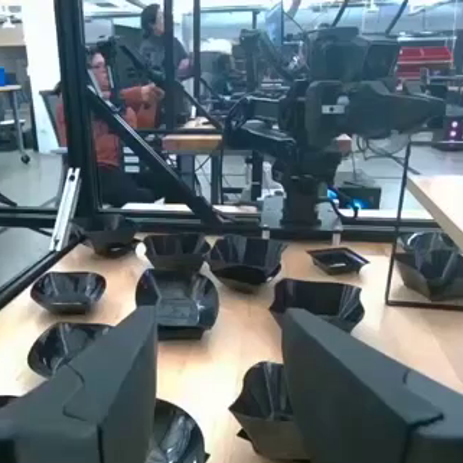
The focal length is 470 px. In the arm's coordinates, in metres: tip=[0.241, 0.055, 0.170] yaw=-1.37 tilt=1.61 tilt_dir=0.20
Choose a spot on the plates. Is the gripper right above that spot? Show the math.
Plates: at (277, 408)
Spot straight below the gripper: below the picture
Offset right in the picture ≈ 0.059 m
Offset up in the picture ≈ 0.189 m
Picture right, in the arm's axes = (cos(yaw), sin(yaw)) = (cos(-1.37), sin(-1.37)) = (0.199, -0.980)
Picture up, in the arm's axes = (-sin(yaw), cos(yaw)) = (0.980, 0.199)
Move = offset right · picture right + offset up · picture up = 0.059 · (0.199, -0.980) + 0.189 · (0.980, 0.199) = (0.197, -0.020) m
New position = tip + move = (0.241, 0.055) + (0.197, -0.020) = (0.438, 0.035) m
Length of the move = √(0.197² + (-0.020)²) = 0.198 m
Lined up (within 0.02 m)? 0.198 ≥ 0.02, so no
